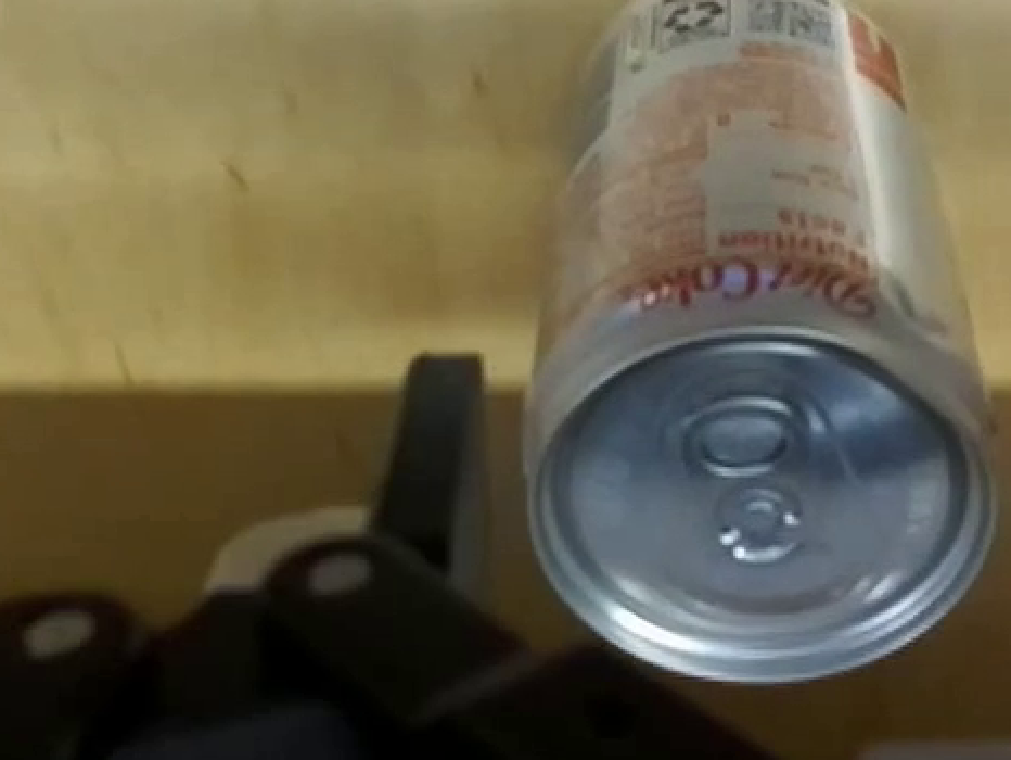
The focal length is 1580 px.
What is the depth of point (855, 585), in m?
0.19
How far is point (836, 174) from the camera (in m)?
0.20
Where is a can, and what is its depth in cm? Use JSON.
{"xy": [760, 489], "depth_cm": 18.3}
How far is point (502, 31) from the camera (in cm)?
26.8
